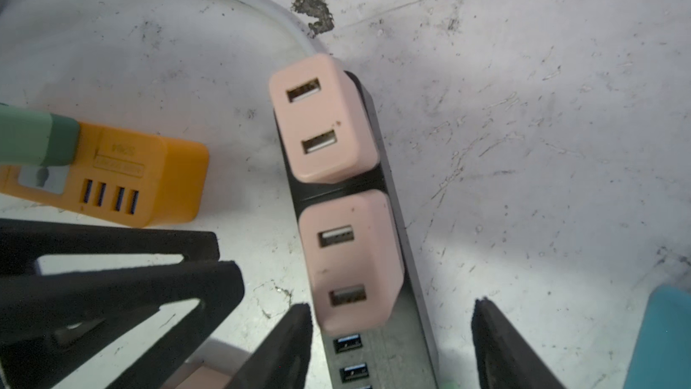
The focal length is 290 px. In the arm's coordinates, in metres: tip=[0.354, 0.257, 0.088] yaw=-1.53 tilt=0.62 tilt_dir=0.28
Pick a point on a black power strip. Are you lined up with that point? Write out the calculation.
Black power strip: pixel (383, 365)
Going straight down, the gripper lands at: (385, 315)
Error right in the picture ≈ -0.007 m
Error up in the picture ≈ -0.036 m
Picture right, in the arm's axes = (cos(yaw), sin(yaw)) = (cos(-1.53), sin(-1.53)) = (0.041, -0.999)
Picture up, in the arm's axes = (-sin(yaw), cos(yaw)) = (0.999, 0.041)
Move = error right × picture right + error up × picture up = -0.007 × (0.041, -0.999) + (-0.036) × (0.999, 0.041) = (-0.036, 0.006) m
New position = tip + move = (0.354, 0.257) + (-0.036, 0.006) = (0.318, 0.263) m
Distance to move = √((-0.036)² + 0.006²) = 0.036 m
Lined up (within 0.02 m)? 0.036 ≥ 0.02, so no
